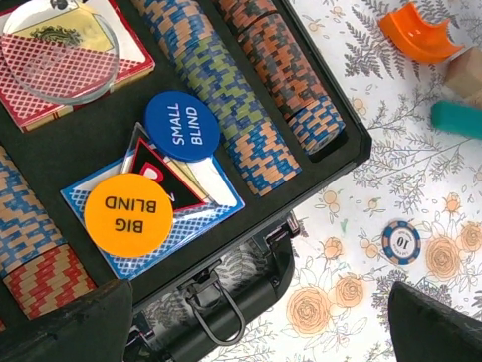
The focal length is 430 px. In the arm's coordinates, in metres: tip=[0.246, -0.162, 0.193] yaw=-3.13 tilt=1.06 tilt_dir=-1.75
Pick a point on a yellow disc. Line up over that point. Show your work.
Yellow disc: at (127, 205)
Where the gripper would land: (185, 296)
Error right in the image ≈ -0.042 m
Error up in the image ≈ 0.049 m
Image right, in the arm's axes = (cos(yaw), sin(yaw)) = (cos(-3.13), sin(-3.13)) = (-1.000, -0.012)
Image up, in the arm's axes = (-sin(yaw), cos(yaw)) = (0.012, -1.000)
Move = error right × image right + error up × image up = -0.042 × (-1.000, -0.012) + 0.049 × (0.012, -1.000) = (0.043, -0.048) m
New position = tip + move = (0.246, -0.162) + (0.043, -0.048) = (0.289, -0.210) m
Distance to move = √(0.043² + (-0.048)²) = 0.064 m
Already lined up (within 0.02 m)? 0.064 ≥ 0.02, so no
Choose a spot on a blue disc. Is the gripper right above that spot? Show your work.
Blue disc: at (180, 122)
Where the gripper would land: (185, 296)
Error right in the image ≈ -0.014 m
Error up in the image ≈ 0.106 m
Image right, in the arm's axes = (cos(yaw), sin(yaw)) = (cos(-3.13), sin(-3.13)) = (-1.000, -0.012)
Image up, in the arm's axes = (-sin(yaw), cos(yaw)) = (0.012, -1.000)
Move = error right × image right + error up × image up = -0.014 × (-1.000, -0.012) + 0.106 × (0.012, -1.000) = (0.015, -0.106) m
New position = tip + move = (0.246, -0.162) + (0.015, -0.106) = (0.261, -0.268) m
Distance to move = √(0.015² + (-0.106)²) = 0.107 m
Lined up (within 0.02 m)? 0.107 ≥ 0.02, so no
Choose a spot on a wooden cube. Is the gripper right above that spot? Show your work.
Wooden cube: at (473, 66)
Where the gripper would land: (185, 296)
Error right in the image ≈ 0.264 m
Error up in the image ≈ 0.218 m
Image right, in the arm's axes = (cos(yaw), sin(yaw)) = (cos(-3.13), sin(-3.13)) = (-1.000, -0.012)
Image up, in the arm's axes = (-sin(yaw), cos(yaw)) = (0.012, -1.000)
Move = error right × image right + error up × image up = 0.264 × (-1.000, -0.012) + 0.218 × (0.012, -1.000) = (-0.261, -0.221) m
New position = tip + move = (0.246, -0.162) + (-0.261, -0.221) = (-0.015, -0.383) m
Distance to move = √((-0.261)² + (-0.221)²) = 0.342 m
Lined up (within 0.02 m)? 0.342 ≥ 0.02, so no
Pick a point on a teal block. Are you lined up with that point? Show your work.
Teal block: at (458, 119)
Where the gripper would land: (185, 296)
Error right in the image ≈ 0.259 m
Error up in the image ≈ 0.172 m
Image right, in the arm's axes = (cos(yaw), sin(yaw)) = (cos(-3.13), sin(-3.13)) = (-1.000, -0.012)
Image up, in the arm's axes = (-sin(yaw), cos(yaw)) = (0.012, -1.000)
Move = error right × image right + error up × image up = 0.259 × (-1.000, -0.012) + 0.172 × (0.012, -1.000) = (-0.257, -0.175) m
New position = tip + move = (0.246, -0.162) + (-0.257, -0.175) = (-0.011, -0.337) m
Distance to move = √((-0.257)² + (-0.175)²) = 0.311 m
Lined up (within 0.02 m)? 0.311 ≥ 0.02, so no
